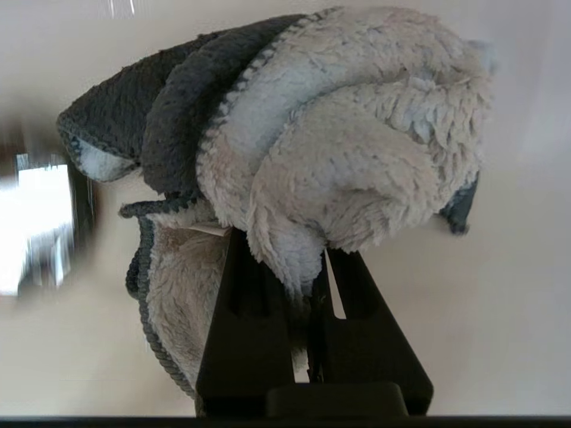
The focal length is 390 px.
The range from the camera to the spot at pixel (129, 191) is 0.142 m.
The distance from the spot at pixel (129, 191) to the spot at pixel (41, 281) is 0.052 m.
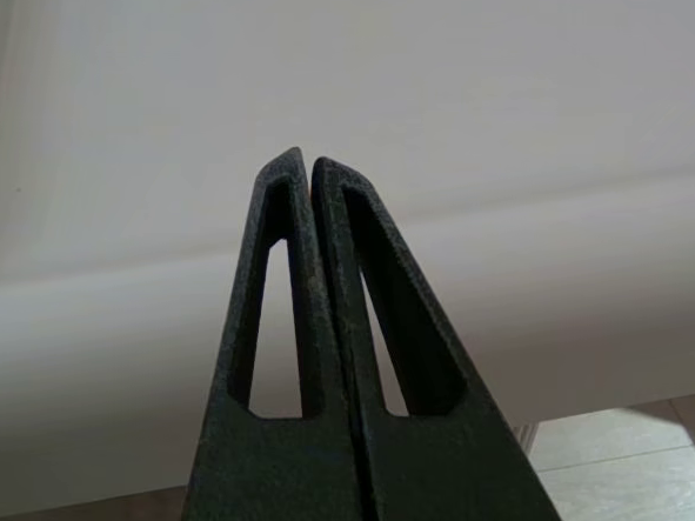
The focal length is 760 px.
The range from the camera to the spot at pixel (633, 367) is 0.236 m.
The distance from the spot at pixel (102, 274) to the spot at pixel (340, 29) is 0.147 m.
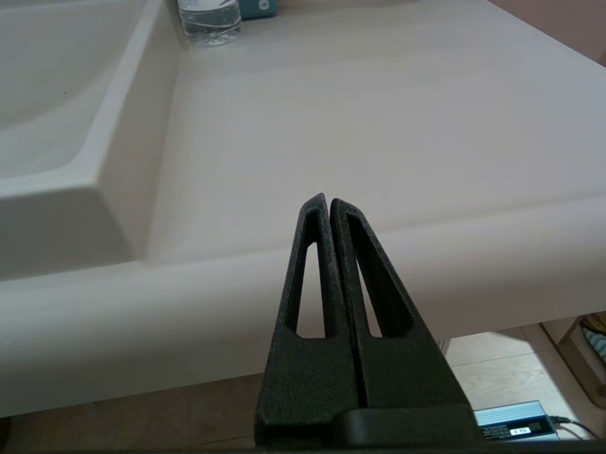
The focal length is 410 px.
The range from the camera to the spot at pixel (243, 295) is 0.198 m.
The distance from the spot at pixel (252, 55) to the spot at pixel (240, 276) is 0.286 m.
